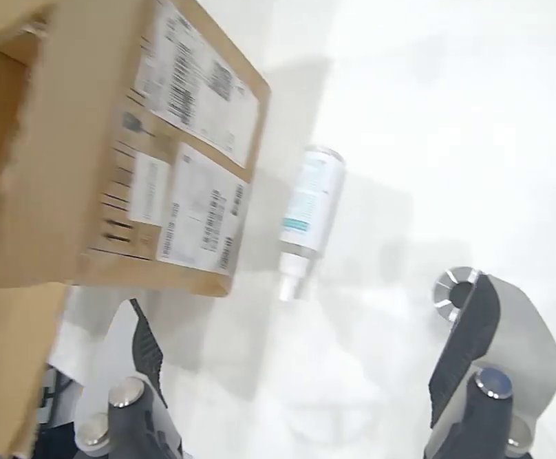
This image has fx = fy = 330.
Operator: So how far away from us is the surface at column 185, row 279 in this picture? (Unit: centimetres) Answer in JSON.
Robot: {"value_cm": 30.3}
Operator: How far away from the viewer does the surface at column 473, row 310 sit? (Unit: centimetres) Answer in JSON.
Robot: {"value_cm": 8.6}
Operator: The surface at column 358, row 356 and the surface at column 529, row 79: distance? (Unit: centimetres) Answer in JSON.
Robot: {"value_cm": 26.2}
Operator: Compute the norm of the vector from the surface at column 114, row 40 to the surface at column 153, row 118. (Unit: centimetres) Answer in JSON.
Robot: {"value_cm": 5.6}
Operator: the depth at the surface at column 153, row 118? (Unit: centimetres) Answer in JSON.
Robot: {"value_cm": 26.2}
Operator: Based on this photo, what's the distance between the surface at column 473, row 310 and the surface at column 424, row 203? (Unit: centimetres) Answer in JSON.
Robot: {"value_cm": 19.7}
